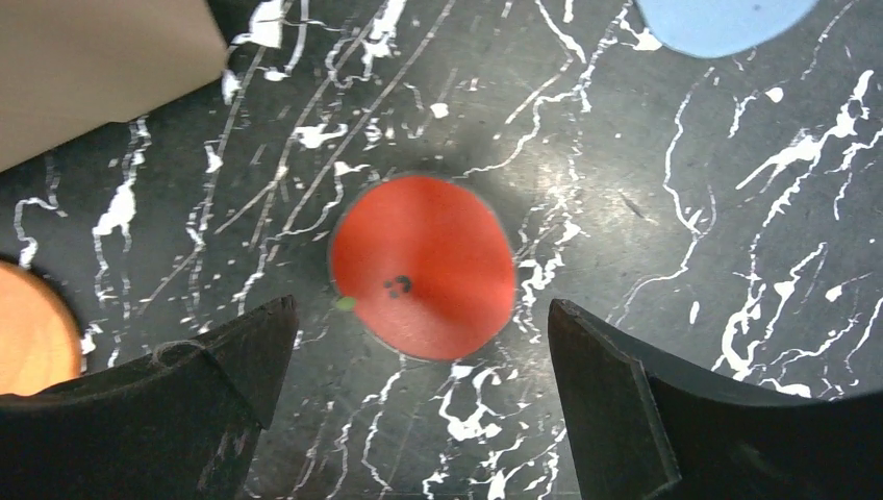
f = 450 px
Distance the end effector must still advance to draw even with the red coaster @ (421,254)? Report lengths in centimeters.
about 4.7 centimeters

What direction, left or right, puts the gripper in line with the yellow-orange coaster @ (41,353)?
left

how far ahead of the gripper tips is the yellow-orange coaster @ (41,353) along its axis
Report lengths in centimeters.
about 2.2 centimeters

